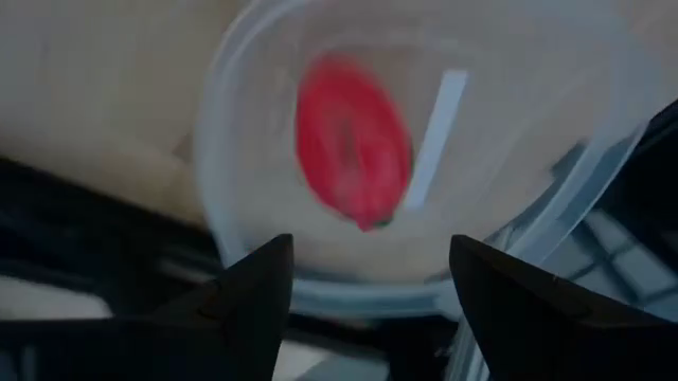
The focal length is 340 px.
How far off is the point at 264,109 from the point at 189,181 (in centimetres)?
6.3

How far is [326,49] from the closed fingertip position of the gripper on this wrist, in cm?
9.5

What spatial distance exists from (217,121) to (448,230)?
0.553ft

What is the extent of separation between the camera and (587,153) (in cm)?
20.9

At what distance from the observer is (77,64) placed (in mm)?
144

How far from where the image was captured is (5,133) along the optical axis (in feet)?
0.526

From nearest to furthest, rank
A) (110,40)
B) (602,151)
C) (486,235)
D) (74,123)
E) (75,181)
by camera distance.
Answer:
(110,40)
(74,123)
(75,181)
(602,151)
(486,235)

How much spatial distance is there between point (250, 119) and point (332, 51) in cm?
5.2

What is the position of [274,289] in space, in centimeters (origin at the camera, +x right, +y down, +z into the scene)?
(-1.7, 2.4, 8.5)

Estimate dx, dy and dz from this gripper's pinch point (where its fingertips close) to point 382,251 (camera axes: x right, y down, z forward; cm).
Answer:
(2.0, 2.3, 14.1)

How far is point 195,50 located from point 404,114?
0.337 ft

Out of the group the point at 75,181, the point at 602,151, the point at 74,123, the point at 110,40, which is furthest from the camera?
the point at 602,151

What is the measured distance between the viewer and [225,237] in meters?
0.214

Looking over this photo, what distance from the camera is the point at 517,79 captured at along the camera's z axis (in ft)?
0.569

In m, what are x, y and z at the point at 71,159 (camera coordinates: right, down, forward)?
(-0.138, -0.018, 0.173)

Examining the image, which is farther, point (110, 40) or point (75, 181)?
point (75, 181)

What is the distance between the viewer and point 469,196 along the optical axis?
22.5cm

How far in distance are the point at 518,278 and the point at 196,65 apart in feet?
0.487

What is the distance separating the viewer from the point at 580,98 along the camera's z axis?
0.186 m

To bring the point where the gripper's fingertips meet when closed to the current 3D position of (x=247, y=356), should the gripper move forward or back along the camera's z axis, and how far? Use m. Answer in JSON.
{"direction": "back", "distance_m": 0.040}

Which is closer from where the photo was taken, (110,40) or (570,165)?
(110,40)

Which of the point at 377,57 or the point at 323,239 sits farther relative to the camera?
the point at 323,239

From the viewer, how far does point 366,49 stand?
0.155m

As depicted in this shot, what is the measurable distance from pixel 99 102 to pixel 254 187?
3.31 inches

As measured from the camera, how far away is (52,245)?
18.2cm

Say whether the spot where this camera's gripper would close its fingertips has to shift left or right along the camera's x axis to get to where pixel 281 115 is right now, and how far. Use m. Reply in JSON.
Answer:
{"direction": "left", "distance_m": 0.040}

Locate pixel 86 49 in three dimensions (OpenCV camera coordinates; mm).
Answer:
(-106, -60, 141)
